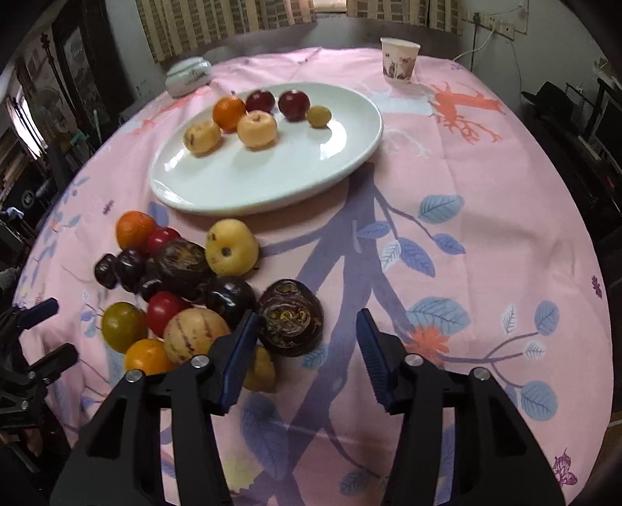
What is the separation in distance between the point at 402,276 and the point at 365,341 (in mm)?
67

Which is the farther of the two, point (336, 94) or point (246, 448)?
point (336, 94)

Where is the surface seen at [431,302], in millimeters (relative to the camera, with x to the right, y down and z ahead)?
(77, 32, 138)

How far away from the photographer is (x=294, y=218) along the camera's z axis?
0.619 ft

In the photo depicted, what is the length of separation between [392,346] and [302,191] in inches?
4.46

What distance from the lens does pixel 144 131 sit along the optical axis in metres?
0.369

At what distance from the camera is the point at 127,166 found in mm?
295

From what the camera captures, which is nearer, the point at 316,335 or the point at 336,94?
the point at 316,335

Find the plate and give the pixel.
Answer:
(350, 155)

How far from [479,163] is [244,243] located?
0.243 metres

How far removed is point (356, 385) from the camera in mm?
119

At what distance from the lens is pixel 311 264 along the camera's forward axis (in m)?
0.166

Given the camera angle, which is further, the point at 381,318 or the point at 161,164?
the point at 161,164

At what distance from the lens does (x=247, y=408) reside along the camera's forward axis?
11.7 cm

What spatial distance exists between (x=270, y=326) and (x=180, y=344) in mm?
51

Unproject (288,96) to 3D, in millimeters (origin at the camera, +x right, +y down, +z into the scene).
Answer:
(-26, -185, 240)

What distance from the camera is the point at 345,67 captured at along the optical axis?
1.299 feet

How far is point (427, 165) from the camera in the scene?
20.2 centimetres
